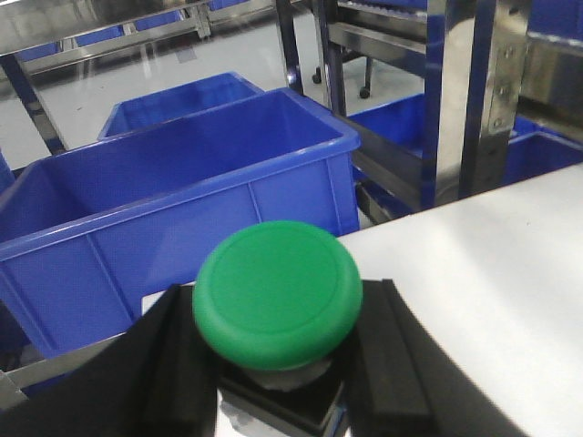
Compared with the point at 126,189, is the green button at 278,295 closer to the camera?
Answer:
Yep.
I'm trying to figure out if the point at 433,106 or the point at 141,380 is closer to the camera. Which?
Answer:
The point at 141,380.
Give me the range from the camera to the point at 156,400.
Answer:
Roughly 3.3 in.
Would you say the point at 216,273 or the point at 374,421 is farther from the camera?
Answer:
The point at 216,273.
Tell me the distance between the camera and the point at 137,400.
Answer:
Roughly 3.0 in.
